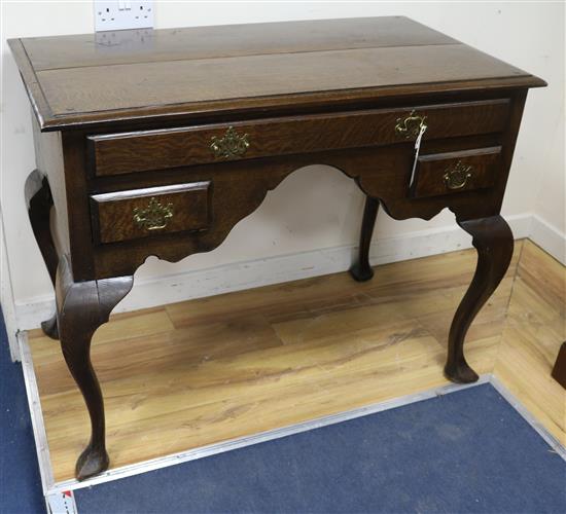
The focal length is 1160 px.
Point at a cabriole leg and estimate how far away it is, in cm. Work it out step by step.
Pixel: (76, 351)
Opposite edges: (64, 256), (93, 474)
Span in pixels = sqrt((93 - 64)**2 + (474 - 256)**2) = 220 px
Actual span ~ 40.4 cm
Distance = focal length * actual span / span in pixels = 1160 * 40.4 / 220 = 213.0 cm
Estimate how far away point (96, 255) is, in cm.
210.2
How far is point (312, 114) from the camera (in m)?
2.137
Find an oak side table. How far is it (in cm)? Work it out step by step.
Pixel: (244, 140)
Opposite edges: (26, 189), (540, 82)
Span in pixels = sqrt((540 - 26)**2 + (189 - 82)**2) = 525 px
Actual span ~ 98.3 cm
Distance = focal length * actual span / span in pixels = 1160 * 98.3 / 525 = 217.2 cm
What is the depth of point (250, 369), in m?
2.653
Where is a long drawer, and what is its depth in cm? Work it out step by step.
Pixel: (288, 136)
Opposite edges: (91, 154), (507, 114)
Span in pixels = sqrt((507 - 91)**2 + (154 - 114)**2) = 418 px
Actual span ~ 76.5 cm
Distance = focal length * actual span / span in pixels = 1160 * 76.5 / 418 = 212.3 cm
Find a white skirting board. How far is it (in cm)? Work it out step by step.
Pixel: (275, 271)
Opposite edges: (15, 313), (530, 222)
Span in pixels = sqrt((530 - 15)**2 + (313 - 222)**2) = 523 px
Actual span ~ 132.4 cm
Distance = focal length * actual span / span in pixels = 1160 * 132.4 / 523 = 293.7 cm
